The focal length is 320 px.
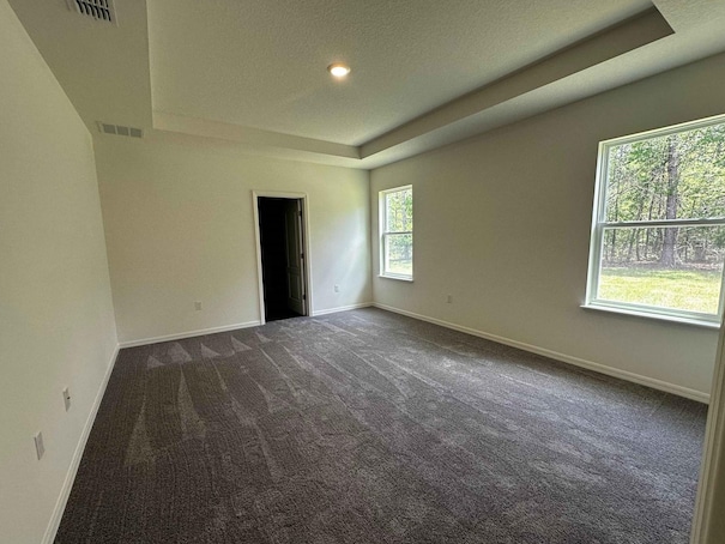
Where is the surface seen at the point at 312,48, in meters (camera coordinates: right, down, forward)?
(-0.37, -1.67, 2.42)

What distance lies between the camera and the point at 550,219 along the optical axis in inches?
129

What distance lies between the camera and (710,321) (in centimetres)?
239

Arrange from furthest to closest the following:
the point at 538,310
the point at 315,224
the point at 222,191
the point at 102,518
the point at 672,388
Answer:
the point at 315,224, the point at 222,191, the point at 538,310, the point at 672,388, the point at 102,518

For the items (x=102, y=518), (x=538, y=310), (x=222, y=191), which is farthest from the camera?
(x=222, y=191)

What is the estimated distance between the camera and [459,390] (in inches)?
107

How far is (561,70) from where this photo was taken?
255cm

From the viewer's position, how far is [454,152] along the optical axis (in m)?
4.23

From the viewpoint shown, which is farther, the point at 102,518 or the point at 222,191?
the point at 222,191

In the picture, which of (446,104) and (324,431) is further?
(446,104)

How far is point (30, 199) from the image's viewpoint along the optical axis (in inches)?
66.2

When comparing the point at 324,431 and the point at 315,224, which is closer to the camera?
the point at 324,431

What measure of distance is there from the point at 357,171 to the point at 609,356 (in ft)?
14.5

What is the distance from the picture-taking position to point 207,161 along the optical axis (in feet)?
14.2

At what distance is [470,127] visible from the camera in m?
3.64

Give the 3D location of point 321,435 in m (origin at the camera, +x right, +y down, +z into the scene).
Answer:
(-0.27, 1.11, 2.14)

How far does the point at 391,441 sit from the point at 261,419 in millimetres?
974

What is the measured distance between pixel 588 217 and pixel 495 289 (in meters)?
1.27

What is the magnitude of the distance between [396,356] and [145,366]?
8.79 ft

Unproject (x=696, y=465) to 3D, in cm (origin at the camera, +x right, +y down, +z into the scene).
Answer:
(190, 110, 177)

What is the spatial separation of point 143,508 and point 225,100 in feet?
11.1

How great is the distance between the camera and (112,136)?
12.2ft

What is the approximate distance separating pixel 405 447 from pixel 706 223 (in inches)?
108
